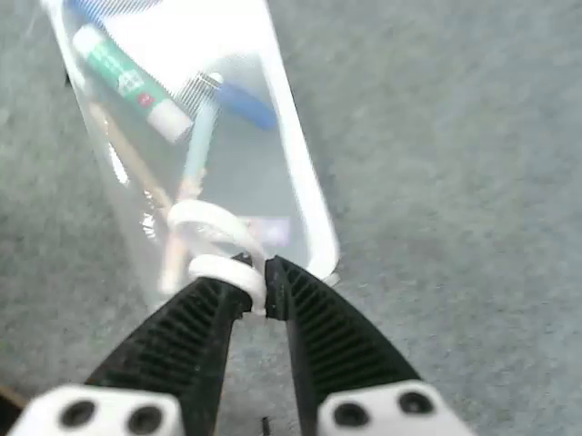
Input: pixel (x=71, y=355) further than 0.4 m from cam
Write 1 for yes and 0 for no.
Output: 0
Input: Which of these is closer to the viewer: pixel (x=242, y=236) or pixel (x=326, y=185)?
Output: Pixel (x=242, y=236)
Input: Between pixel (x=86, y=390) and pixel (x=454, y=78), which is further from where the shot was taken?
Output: Pixel (x=454, y=78)
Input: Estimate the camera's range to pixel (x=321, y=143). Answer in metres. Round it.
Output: 0.26 m
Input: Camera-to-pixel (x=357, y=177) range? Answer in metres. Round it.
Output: 0.27 m
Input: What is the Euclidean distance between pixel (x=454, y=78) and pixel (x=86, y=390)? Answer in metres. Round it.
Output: 0.27 m
